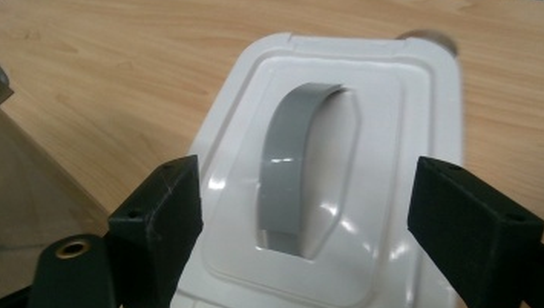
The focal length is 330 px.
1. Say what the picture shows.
The picture shows a gripper's black fingers in front of a white plastic lid with a grey handle on a wood-grain surface.
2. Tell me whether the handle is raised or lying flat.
The handle is raised in an arch.
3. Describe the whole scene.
A white plastic lid with rounded corners and a grey arched handle sits on a surface with a light wood grain. Two black gripper fingers reach in from the left and right sides. Part of a rounded, brownish-grey object shows behind the lid's far corner.
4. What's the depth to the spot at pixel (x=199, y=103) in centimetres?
27.2 cm
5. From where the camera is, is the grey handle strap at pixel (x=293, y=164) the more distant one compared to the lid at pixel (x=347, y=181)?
no
